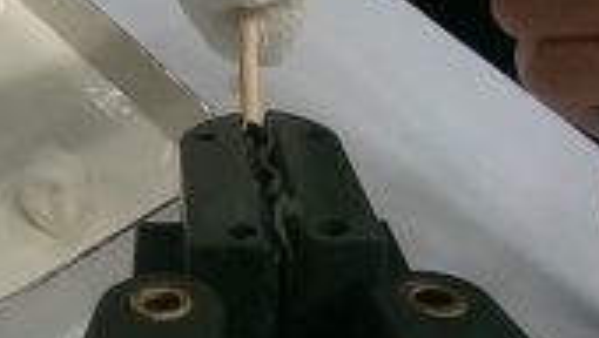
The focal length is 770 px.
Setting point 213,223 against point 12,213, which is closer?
point 213,223

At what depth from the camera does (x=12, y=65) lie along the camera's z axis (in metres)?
0.26

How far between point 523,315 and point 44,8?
0.24 meters

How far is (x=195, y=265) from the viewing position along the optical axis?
8.1 centimetres

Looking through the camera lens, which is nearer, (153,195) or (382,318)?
(382,318)

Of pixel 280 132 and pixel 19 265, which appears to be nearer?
pixel 280 132

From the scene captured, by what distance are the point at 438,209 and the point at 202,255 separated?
29.5 cm

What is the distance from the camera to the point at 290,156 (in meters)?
0.10

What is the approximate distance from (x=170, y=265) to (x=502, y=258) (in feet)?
0.98

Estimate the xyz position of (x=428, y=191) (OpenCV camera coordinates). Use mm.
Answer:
(59, 11, 374)

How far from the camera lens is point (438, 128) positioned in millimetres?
435

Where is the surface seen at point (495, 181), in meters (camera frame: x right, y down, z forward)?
(0.101, 0.006, 0.424)

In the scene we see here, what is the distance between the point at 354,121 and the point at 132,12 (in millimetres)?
120

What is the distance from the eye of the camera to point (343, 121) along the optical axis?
37.7cm

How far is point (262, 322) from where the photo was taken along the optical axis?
83 mm

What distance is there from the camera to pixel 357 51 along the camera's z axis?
1.486 ft

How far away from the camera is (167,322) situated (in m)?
0.07
